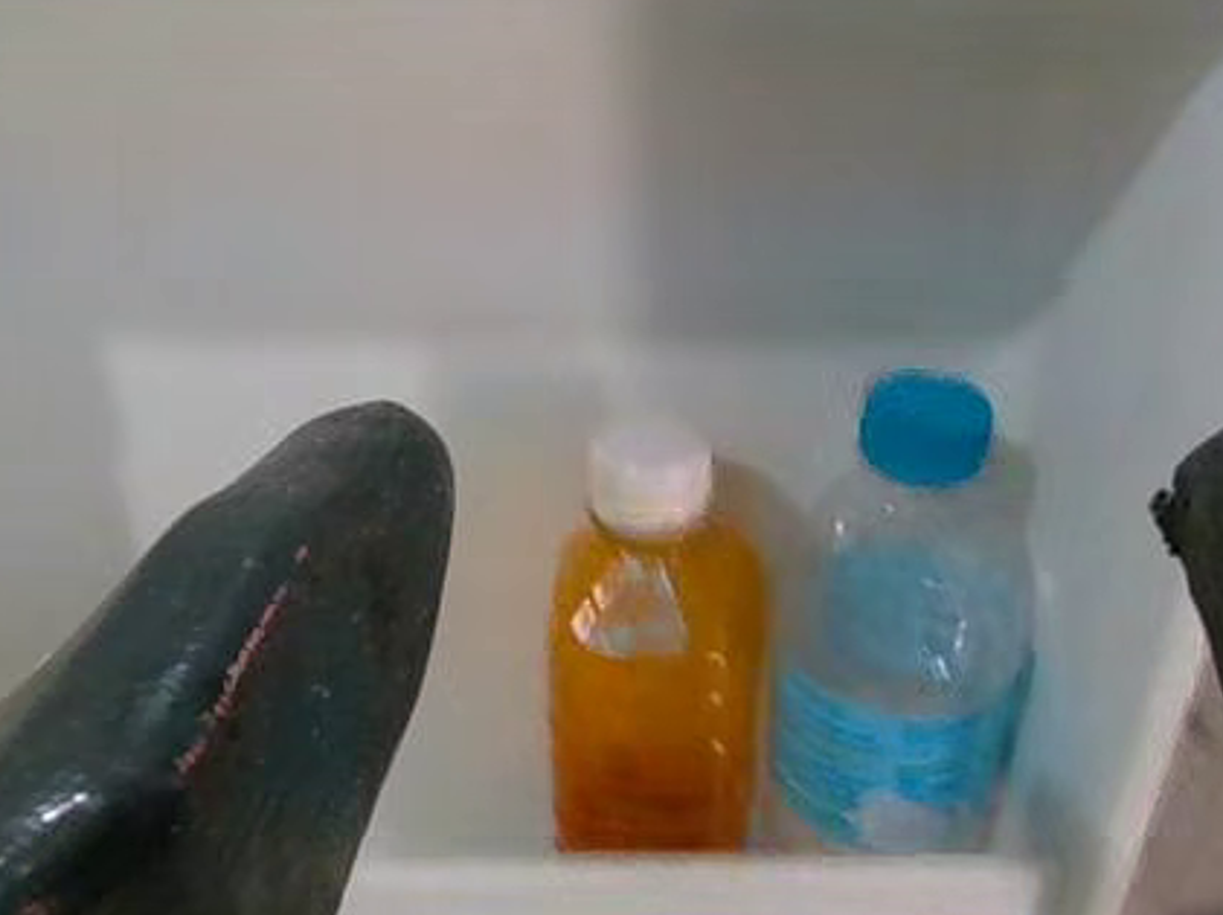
Looking from the camera, where would a wedge on the orange juice bottle at pixel (660, 605) stop it from drifting sideways into the blue cap at pixel (925, 431), right or left?
Right.
If a sheet slid horizontally across the camera's lens and covered the blue cap at pixel (925, 431) before the orange juice bottle at pixel (660, 605), which side did it come in from, right or left?
Right.
